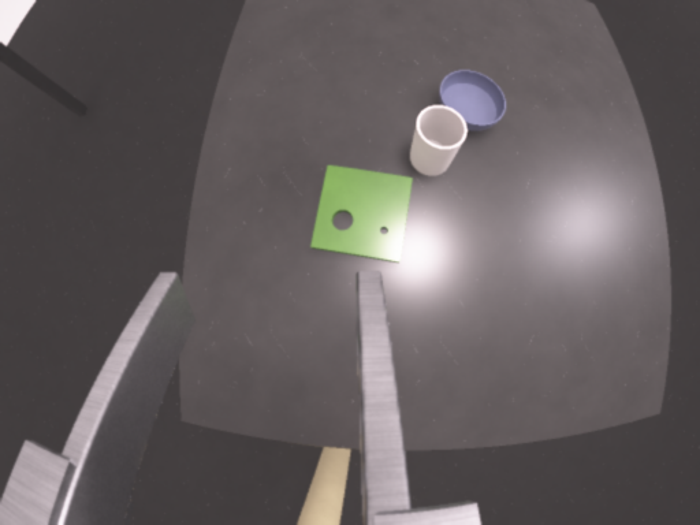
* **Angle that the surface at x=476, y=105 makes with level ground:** 0°
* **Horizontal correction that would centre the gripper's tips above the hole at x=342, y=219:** 8.8 cm
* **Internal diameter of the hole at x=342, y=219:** 2.4 cm
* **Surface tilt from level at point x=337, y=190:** 0°
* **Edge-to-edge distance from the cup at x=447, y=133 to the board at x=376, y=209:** 1.5 cm
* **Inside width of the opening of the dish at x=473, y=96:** 8.3 cm
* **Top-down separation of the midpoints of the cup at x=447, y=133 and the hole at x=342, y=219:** 13.1 cm
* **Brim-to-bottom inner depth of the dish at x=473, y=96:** 2.2 cm
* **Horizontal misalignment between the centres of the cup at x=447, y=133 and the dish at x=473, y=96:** 9.5 cm
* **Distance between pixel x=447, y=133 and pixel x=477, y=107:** 8.1 cm
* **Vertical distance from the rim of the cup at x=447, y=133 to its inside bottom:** 7.2 cm
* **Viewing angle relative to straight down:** 8°
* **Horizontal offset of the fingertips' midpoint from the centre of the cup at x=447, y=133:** 20.1 cm
